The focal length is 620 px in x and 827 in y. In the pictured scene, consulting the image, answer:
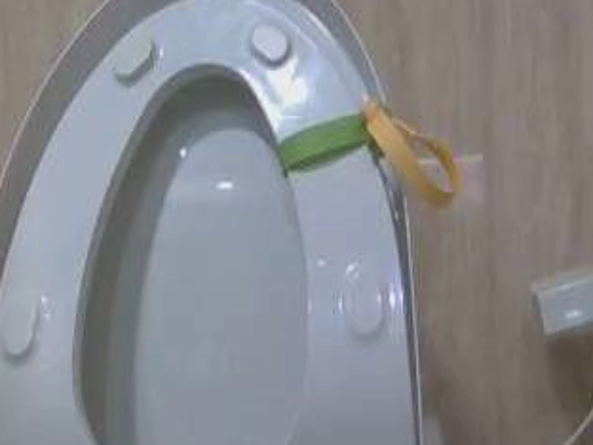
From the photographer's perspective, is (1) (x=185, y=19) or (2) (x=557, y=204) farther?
(2) (x=557, y=204)

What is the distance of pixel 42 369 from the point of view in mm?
537

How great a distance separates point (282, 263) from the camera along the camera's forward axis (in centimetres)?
57.9

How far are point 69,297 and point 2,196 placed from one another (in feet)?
0.340

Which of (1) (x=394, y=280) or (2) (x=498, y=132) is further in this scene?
(2) (x=498, y=132)

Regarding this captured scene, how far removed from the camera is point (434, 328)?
79.0 cm

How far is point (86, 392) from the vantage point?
0.543m

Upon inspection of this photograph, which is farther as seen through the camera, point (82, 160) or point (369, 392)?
point (82, 160)

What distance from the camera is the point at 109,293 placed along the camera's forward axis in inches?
22.62

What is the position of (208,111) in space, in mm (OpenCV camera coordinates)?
(-81, -78, 613)

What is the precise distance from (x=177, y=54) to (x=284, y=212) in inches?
5.81

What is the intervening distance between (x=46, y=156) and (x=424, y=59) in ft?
1.529

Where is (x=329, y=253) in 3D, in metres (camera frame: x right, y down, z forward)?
(0.029, 0.020, 0.506)

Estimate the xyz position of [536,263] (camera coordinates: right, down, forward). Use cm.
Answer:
(31.3, 3.9, 76.3)

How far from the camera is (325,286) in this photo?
0.498 metres

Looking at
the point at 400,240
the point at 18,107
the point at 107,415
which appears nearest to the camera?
the point at 400,240

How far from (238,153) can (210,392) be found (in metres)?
0.172

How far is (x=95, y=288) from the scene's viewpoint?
0.565 metres

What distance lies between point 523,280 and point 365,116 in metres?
0.362

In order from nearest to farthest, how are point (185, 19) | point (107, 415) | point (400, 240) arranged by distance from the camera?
point (400, 240)
point (107, 415)
point (185, 19)

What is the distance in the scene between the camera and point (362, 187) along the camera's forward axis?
51.5 centimetres

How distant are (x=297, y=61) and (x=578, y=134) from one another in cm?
41.2

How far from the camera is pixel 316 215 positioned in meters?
0.521
